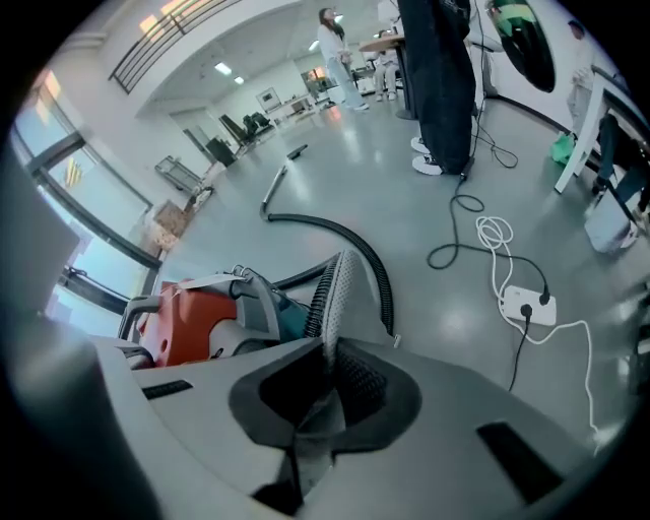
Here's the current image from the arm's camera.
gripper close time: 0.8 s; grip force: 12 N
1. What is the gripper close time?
The gripper close time is 0.8 s.
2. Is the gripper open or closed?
It looks closed
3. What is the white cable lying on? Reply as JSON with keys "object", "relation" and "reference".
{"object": "white cable", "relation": "on", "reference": "floor"}
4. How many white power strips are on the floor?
There is one white power strip on the floor.
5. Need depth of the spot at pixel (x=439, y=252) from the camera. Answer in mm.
About 459mm
